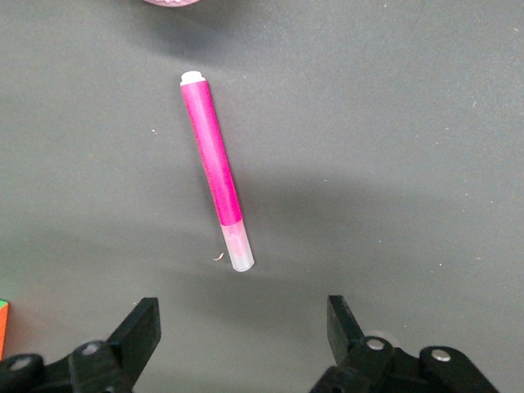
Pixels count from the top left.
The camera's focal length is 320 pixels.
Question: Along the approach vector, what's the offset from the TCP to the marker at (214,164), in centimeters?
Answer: Something like 4cm.

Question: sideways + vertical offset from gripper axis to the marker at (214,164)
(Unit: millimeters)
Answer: Shift 21mm left and 81mm up.

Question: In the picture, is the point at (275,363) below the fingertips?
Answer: Yes.

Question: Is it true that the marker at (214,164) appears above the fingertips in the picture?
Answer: Yes.

